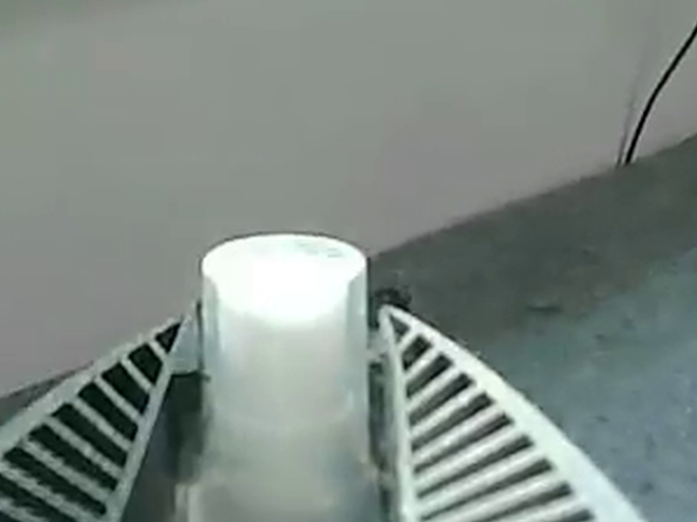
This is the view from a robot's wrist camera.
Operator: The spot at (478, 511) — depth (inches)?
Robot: 3.9
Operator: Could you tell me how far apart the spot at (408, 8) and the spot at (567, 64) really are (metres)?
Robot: 0.148
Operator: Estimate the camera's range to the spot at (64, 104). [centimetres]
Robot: 48.2
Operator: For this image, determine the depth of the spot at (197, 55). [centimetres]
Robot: 51.3
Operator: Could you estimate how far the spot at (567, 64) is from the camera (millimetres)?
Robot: 683
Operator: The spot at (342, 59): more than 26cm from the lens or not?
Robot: yes
